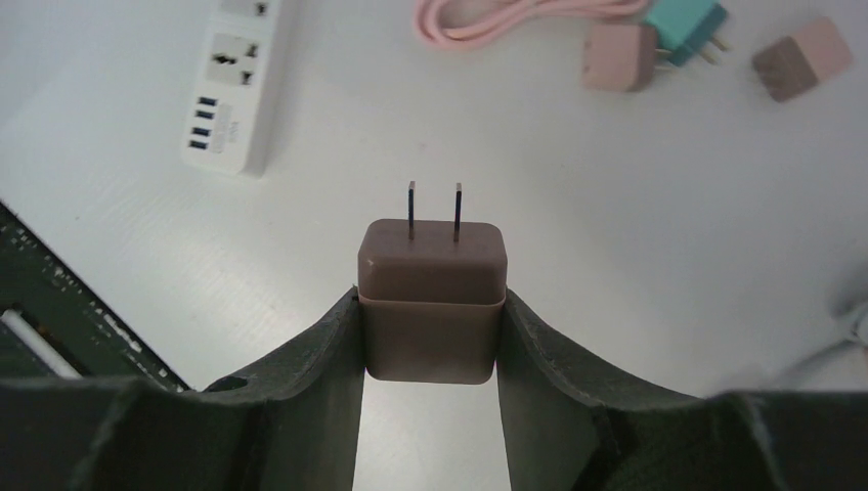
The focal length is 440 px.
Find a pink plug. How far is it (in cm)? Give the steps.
Pixel: (622, 43)
Endpoints: (584, 56), (656, 59)
Size in the image = √((656 - 584)² + (59 - 56)²) = 72 px
Real size ≈ 4.9 cm
Distance from the camera = focal length × real size / size in the image = 440 × 4.9 / 72 = 29.9 cm
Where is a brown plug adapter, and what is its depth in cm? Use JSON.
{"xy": [432, 263], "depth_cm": 11.6}
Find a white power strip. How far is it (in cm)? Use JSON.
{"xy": [227, 130], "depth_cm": 30.6}
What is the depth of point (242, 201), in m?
0.336
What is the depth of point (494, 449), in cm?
33.5
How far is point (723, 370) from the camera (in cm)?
33.2
